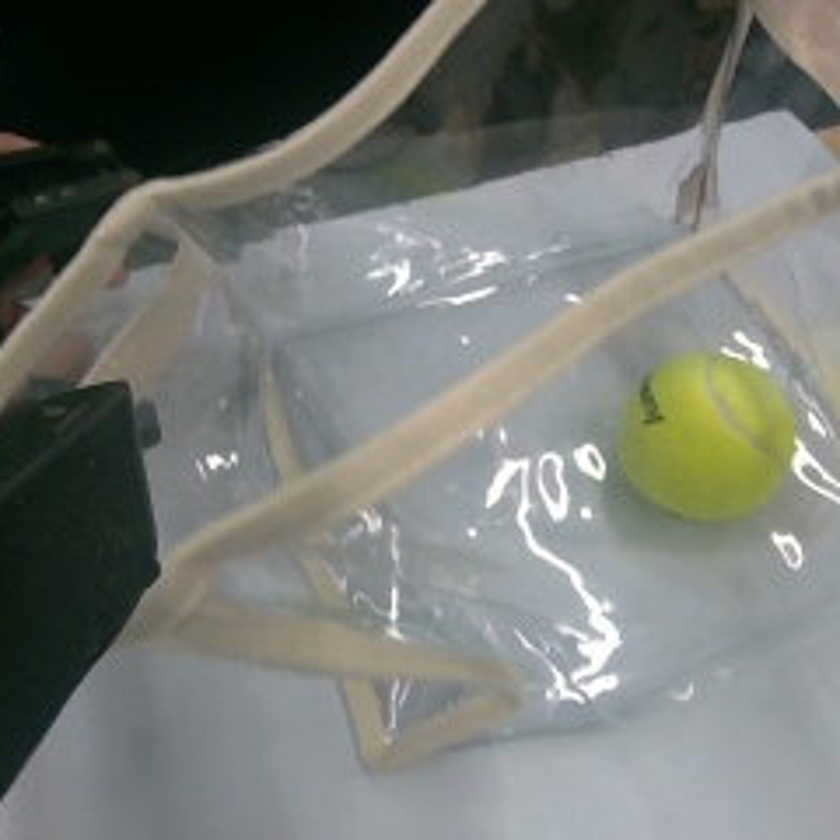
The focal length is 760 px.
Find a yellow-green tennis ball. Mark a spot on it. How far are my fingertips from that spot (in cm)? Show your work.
Where the fingertips would meet: pixel (530, 478), depth ~ 11.2 cm
Yellow-green tennis ball: pixel (708, 432), depth ~ 28.5 cm
Ahead = object depth - fingertip depth = 28.5 - 11.2 = 17.3 cm
Right of the fingertips ~ 8.1 cm
Down from the fingertips ~ -0.4 cm
Total distance = sqrt(ahead**2 + right**2 + down**2) = sqrt(17.3**2 + 8.1**2 + (-0.4)**2) = 19.1 cm
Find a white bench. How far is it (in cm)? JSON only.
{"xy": [712, 771], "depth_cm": 26.9}
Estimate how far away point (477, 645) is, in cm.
29.1
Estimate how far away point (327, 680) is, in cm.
28.5
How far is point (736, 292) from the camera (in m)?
0.378
